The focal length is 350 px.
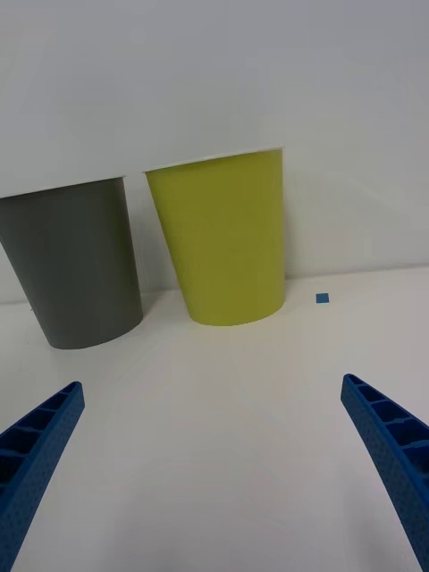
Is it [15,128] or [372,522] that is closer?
[372,522]

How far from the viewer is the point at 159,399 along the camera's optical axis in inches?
14.51

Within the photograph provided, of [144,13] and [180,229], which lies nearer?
[180,229]

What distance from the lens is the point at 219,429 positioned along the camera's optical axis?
1.023 ft

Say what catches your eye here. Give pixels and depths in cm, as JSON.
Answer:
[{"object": "gray bin", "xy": [79, 258], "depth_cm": 46.9}, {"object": "light green bin", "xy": [222, 241], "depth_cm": 45.9}]

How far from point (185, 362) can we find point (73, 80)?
513mm

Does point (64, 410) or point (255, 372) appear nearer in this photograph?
point (64, 410)

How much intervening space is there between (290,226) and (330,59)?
0.257 m

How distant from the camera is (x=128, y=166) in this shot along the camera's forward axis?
63.4 cm

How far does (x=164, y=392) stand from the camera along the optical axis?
37.9 cm

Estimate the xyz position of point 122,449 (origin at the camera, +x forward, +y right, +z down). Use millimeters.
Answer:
(308, -80, 143)

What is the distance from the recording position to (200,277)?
491 mm

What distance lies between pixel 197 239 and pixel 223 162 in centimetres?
10.4

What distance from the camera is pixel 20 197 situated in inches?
16.57

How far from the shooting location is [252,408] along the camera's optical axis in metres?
0.330

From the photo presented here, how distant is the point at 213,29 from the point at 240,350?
0.477 m

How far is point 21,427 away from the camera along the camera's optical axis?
127 mm

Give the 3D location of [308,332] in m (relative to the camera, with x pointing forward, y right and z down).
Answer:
(0.453, 0.124, 0.059)
